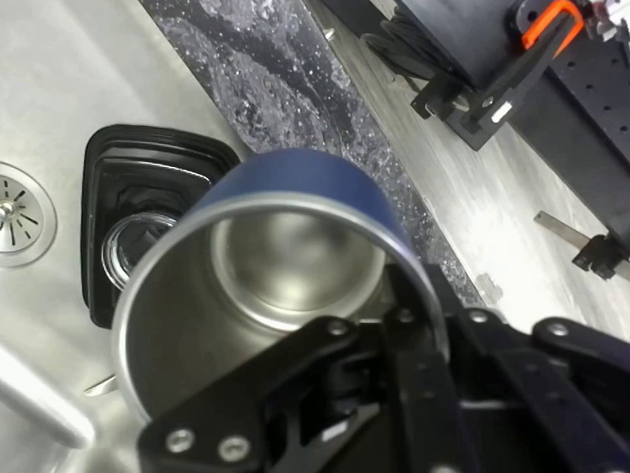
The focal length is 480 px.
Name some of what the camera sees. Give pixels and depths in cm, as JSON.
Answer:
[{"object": "mug", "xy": [304, 174], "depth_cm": 14.4}]

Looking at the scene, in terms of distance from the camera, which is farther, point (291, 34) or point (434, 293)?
point (291, 34)

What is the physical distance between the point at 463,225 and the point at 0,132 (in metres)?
1.193

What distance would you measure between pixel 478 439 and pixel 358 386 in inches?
1.63

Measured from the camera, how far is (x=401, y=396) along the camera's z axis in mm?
89

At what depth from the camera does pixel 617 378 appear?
10.4 cm

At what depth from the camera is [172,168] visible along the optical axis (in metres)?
0.444

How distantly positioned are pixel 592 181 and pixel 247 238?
350mm

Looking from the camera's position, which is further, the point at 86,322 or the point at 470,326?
the point at 86,322

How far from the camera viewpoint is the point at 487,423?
3.54 inches

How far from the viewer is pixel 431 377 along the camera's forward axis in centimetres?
9.4

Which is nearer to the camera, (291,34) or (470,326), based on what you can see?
(470,326)

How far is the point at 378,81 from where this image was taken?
1211 millimetres

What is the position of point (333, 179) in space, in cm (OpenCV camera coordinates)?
(0.6, -1.7, 14.6)

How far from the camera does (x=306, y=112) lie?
13.31 inches

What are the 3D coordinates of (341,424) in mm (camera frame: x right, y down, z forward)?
(7, 47, 120)

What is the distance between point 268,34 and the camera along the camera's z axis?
0.316 meters

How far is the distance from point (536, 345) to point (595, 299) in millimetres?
1693
